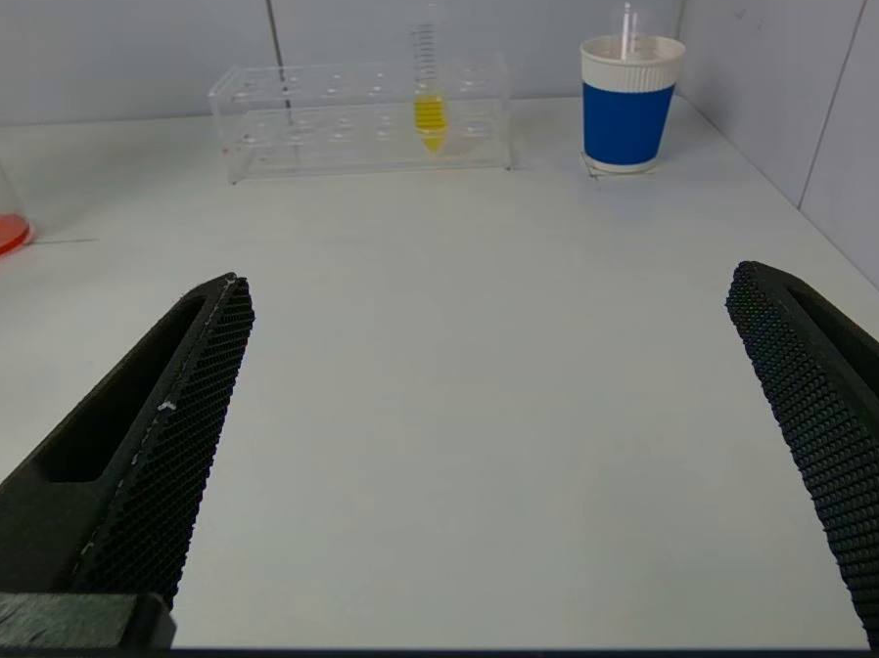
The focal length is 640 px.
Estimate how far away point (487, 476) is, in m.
0.276
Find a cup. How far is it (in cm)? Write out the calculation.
Position in the image: (629, 84)
Endpoints: (632, 44), (632, 171)
Size in pixels = 171 - 44 = 127 px
Real size ≈ 9.9 cm
Distance = focal length × real size / size in pixels = 640 × 9.9 / 127 = 49.9 cm
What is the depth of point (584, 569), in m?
0.238
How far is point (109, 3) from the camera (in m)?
0.609
